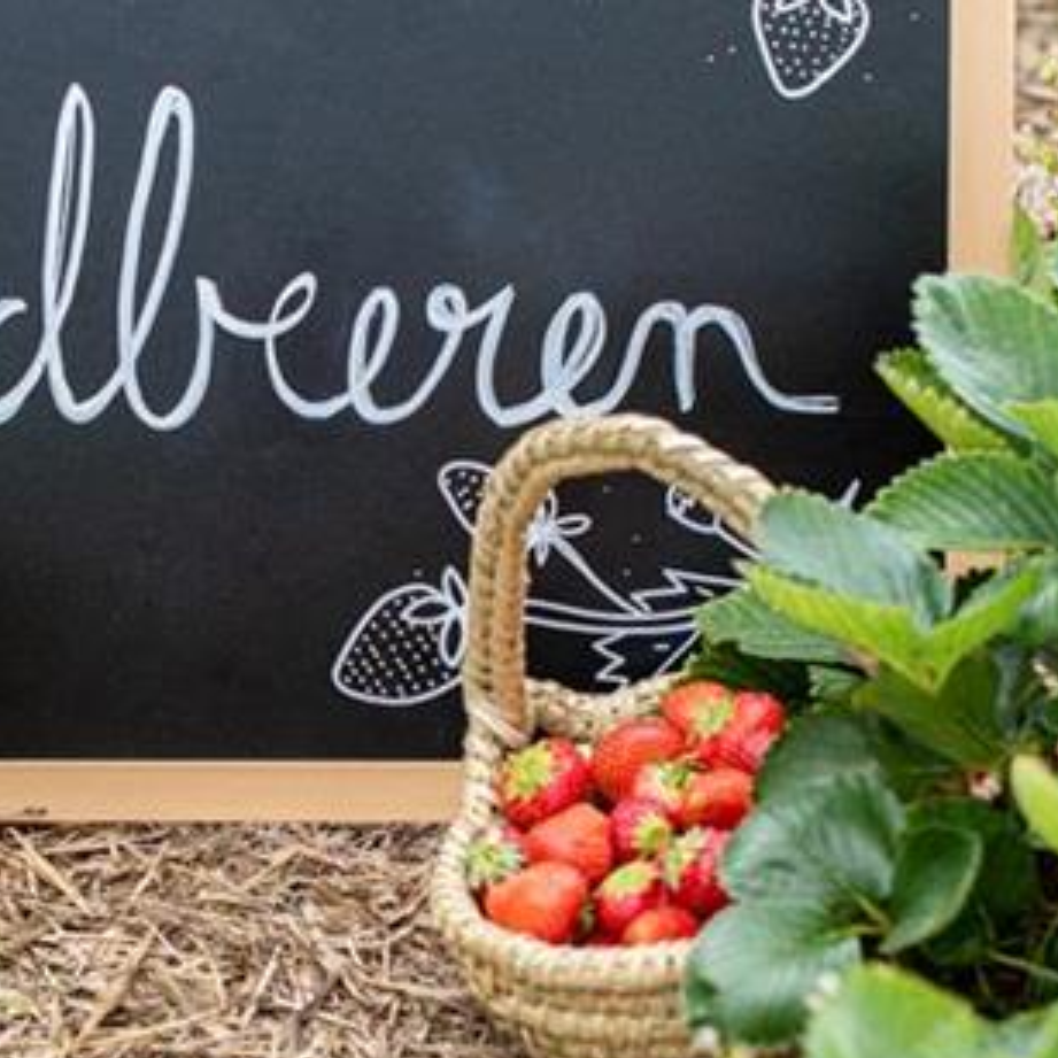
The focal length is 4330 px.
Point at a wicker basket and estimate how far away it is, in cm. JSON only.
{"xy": [508, 708], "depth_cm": 165.3}
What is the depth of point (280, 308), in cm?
171.9
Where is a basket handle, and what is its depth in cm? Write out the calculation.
Position in the image: (518, 518)
Edges: (466, 711), (670, 425)
Apparent size = √((670 - 466)² + (711 - 425)²) = 351 px
Actual size ≈ 12.9 cm
Depth = focal length · actual size / apparent size = 4330 · 12.9 / 351 = 159.1 cm
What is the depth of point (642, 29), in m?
1.70
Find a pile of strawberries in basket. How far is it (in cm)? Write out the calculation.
Position in the image: (625, 821)
Edges: (491, 918), (780, 708)
Apparent size = √((780 - 491)² + (918 - 708)²) = 357 px
Actual size ≈ 13.0 cm
Depth = focal length · actual size / apparent size = 4330 · 13.0 / 357 = 157.7 cm
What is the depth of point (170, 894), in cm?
171.4
